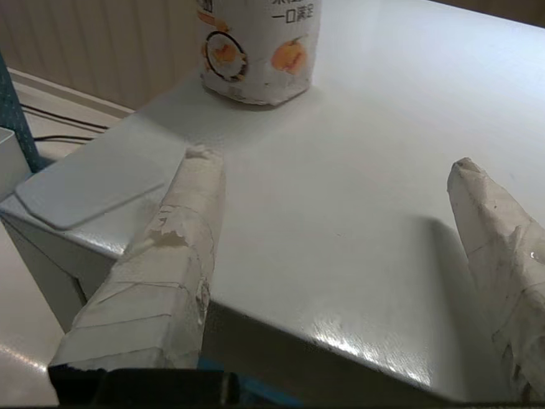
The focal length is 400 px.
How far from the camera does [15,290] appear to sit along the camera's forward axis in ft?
2.097

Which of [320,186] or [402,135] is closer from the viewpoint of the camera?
[320,186]

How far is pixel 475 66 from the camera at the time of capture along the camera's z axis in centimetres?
20.9

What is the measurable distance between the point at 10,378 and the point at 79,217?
563 millimetres

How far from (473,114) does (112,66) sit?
2.979ft

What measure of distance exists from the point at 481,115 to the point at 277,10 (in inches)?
3.91

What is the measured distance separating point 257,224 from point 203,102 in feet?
0.258

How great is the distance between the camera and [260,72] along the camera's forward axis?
0.166m

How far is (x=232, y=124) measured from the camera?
0.159 meters

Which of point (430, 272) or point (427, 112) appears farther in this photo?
point (427, 112)

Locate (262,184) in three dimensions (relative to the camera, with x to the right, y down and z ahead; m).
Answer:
(-0.003, -0.006, 0.131)

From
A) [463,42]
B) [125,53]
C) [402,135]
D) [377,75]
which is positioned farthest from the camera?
[125,53]

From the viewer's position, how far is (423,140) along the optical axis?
154mm

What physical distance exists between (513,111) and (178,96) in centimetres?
15.1

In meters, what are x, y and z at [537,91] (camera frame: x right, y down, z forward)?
(0.134, -0.057, 0.192)

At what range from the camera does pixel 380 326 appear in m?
0.098

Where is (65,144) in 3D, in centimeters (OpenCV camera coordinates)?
(-44.7, -13.0, 90.6)

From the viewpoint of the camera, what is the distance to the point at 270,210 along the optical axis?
4.78 inches

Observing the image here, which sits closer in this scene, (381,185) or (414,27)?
(381,185)

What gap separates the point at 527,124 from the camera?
6.62 inches

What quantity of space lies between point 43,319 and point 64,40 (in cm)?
63.6

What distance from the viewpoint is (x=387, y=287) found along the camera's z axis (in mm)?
102

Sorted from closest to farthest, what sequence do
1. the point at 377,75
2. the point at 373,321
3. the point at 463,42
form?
1. the point at 373,321
2. the point at 377,75
3. the point at 463,42
